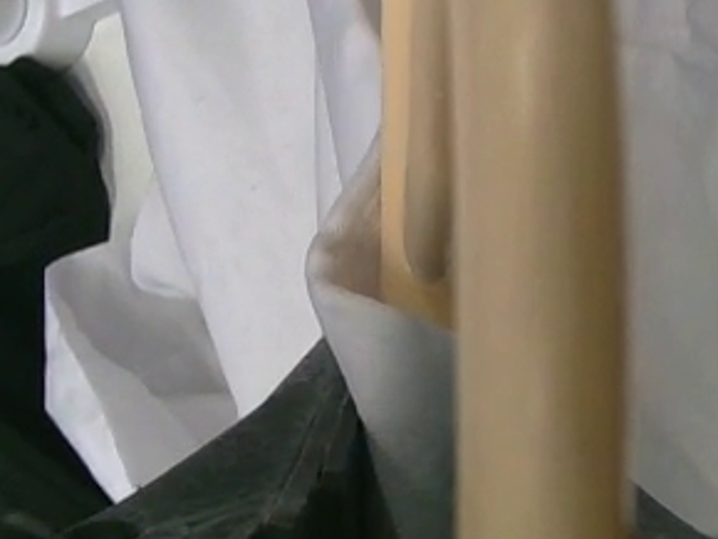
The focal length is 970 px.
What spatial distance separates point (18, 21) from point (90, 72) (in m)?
0.038

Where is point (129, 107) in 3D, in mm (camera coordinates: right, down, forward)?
(-103, -74, 451)

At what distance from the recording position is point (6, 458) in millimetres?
430

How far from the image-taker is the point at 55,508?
0.419 metres

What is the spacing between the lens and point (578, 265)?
0.193ft

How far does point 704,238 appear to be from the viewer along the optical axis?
317mm

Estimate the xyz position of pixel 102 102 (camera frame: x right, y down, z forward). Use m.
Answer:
(-0.117, -0.077, 0.458)

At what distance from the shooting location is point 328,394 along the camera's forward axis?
4.50 inches

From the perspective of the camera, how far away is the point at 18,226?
0.477 metres

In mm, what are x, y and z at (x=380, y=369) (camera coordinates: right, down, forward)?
(3, 11, 109)

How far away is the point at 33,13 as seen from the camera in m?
0.433

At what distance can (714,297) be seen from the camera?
0.318m

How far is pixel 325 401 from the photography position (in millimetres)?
113
